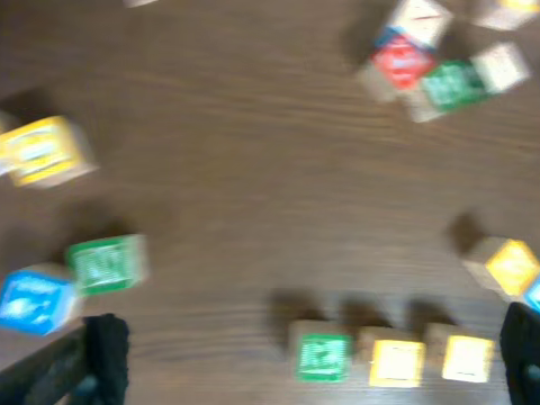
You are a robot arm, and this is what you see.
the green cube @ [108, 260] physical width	3.1 centimeters
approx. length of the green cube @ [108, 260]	4.3 centimeters
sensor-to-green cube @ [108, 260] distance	21.1 centimeters
